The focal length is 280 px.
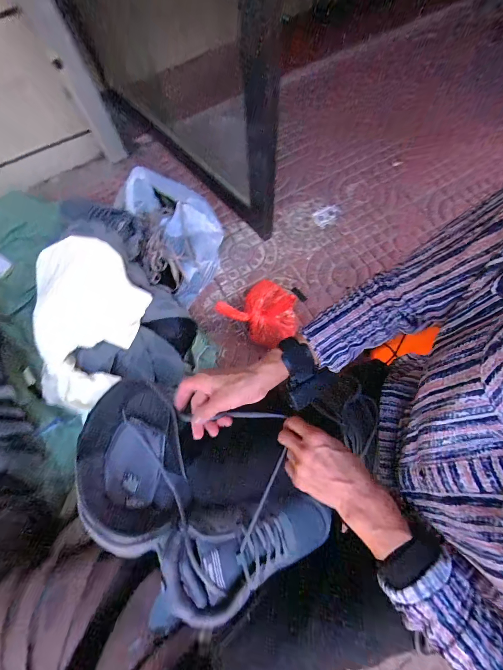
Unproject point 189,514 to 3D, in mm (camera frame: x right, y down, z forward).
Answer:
(-83, 241, 380)

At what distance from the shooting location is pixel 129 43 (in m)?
0.73

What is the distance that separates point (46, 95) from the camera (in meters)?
0.87

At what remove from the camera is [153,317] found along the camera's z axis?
2.473ft

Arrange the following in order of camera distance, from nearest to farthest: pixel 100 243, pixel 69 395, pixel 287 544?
pixel 287 544 → pixel 100 243 → pixel 69 395

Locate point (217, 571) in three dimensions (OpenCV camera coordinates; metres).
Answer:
(-0.042, 0.292, 0.352)

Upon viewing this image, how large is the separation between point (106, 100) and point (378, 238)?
3.366ft

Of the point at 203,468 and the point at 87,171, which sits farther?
the point at 87,171

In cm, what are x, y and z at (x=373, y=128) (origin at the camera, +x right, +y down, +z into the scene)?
(43.3, -73.5, 101.2)

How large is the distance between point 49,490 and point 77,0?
4.090 feet

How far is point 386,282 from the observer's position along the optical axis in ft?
1.12

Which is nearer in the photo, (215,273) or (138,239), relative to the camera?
(138,239)

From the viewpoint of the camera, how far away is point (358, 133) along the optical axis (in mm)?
1042

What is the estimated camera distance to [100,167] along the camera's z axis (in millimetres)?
1077

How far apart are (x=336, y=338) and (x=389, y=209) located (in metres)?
0.97

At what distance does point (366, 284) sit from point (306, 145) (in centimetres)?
81.8

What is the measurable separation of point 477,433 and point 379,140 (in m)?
1.23

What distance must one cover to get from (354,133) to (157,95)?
0.68 meters

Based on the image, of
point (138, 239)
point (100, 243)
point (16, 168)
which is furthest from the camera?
point (16, 168)

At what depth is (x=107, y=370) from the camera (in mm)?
731

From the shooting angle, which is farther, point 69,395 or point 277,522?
point 69,395

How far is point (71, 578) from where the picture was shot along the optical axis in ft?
1.52

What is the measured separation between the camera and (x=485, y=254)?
219 millimetres
